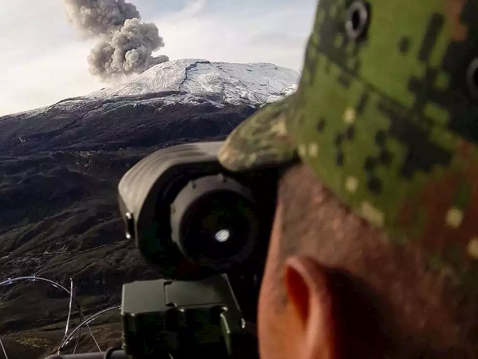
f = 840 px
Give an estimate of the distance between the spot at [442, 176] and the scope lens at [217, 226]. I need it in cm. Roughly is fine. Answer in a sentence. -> The spot at [442, 176] and the scope lens at [217, 226] sit about 14 centimeters from each other.
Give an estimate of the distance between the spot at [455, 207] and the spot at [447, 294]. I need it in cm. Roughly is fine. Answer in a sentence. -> The spot at [455, 207] and the spot at [447, 294] sit about 5 centimeters from each other.
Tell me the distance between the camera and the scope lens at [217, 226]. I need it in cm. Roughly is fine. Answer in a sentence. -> The camera sees the scope lens at [217, 226] at a depth of 54 centimeters.
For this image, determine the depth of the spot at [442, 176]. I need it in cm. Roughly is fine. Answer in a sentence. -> The range from the camera to the spot at [442, 176] is 51 centimeters.
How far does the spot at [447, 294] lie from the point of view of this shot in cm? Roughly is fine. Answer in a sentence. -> The picture puts the spot at [447, 294] at a depth of 51 centimeters.
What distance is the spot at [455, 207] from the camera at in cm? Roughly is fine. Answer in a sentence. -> In camera coordinates, the spot at [455, 207] has a depth of 51 centimeters.
